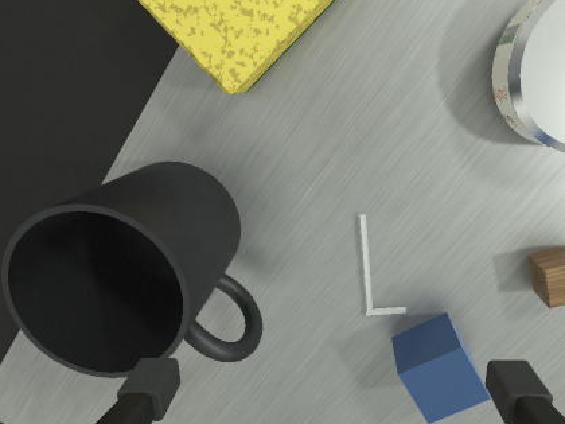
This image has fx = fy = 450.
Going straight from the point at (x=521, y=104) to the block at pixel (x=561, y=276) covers 10.3 cm.
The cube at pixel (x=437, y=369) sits 25.3 cm from the camera.
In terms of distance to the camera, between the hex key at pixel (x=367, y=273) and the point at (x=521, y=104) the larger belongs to the hex key at pixel (x=367, y=273).
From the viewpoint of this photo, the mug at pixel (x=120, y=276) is 28.2 cm away.
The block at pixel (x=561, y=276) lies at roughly 24.4 cm from the camera.
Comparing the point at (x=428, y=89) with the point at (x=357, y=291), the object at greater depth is the point at (x=357, y=291).
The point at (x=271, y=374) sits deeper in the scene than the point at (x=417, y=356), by 5.4 cm.
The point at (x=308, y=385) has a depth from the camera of 31.5 cm.
